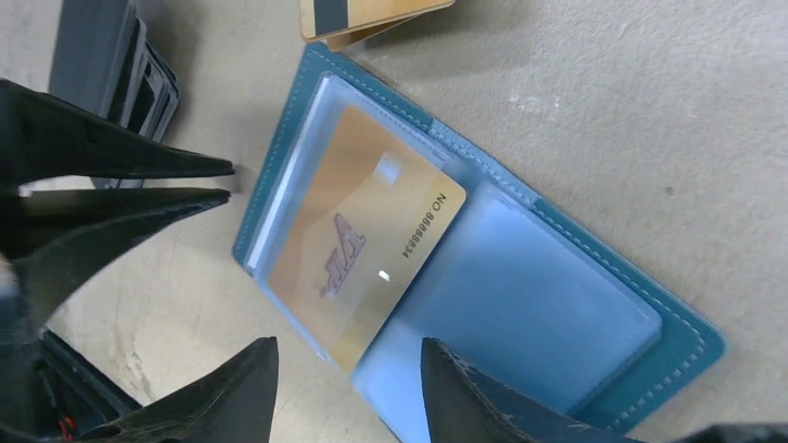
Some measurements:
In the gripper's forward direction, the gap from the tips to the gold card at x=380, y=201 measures forty-two millimetres.
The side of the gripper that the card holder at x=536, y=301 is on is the right.
